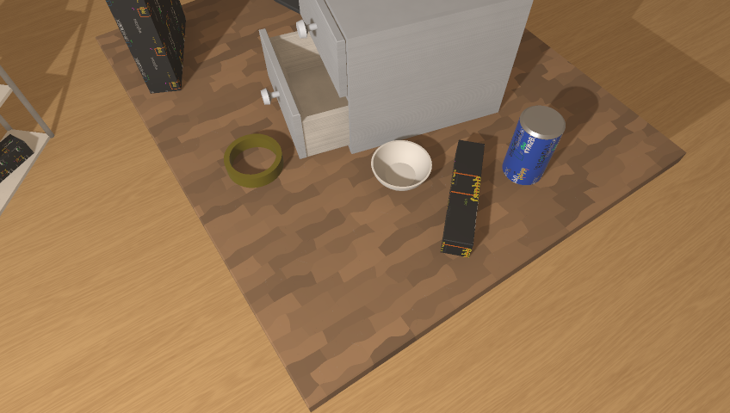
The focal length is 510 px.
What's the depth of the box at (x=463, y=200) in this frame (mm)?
It's roughly 764 millimetres from the lens.
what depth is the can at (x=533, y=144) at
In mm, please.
It's about 742 millimetres away.
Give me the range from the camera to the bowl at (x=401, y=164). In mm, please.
It's about 845 millimetres away.
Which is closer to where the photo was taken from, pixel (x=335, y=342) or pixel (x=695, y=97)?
Pixel (x=335, y=342) is closer.
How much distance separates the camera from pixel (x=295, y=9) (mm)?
Around 1061 millimetres.
